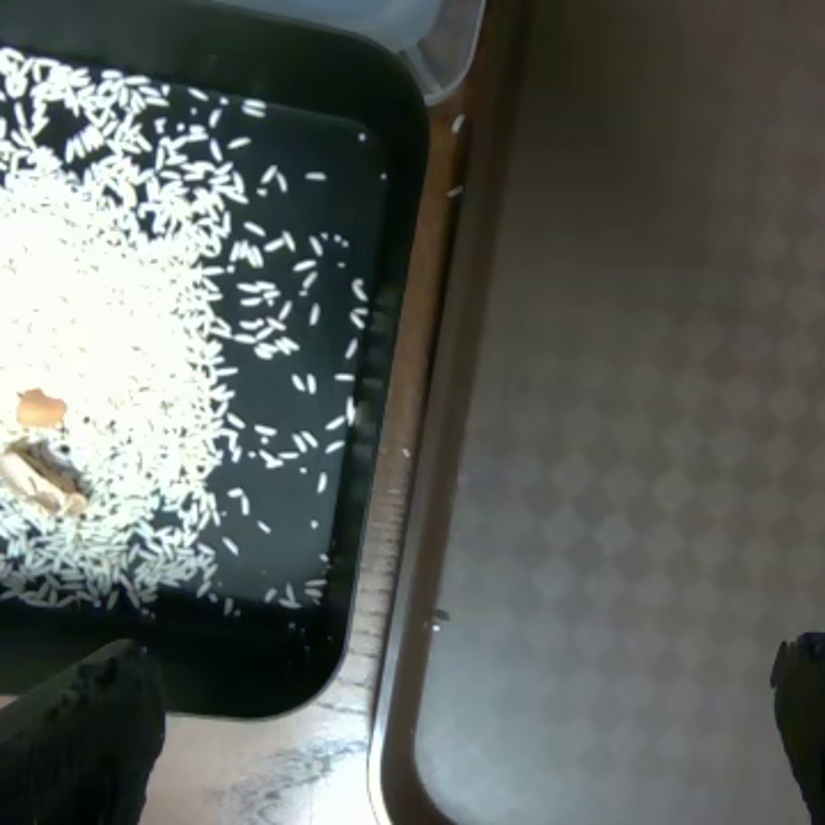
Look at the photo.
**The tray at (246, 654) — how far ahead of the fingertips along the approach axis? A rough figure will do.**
11 cm.

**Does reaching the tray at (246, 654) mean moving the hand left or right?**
Left.

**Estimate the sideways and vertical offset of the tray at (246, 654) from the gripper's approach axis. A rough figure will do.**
Left by 7 cm; down by 10 cm.

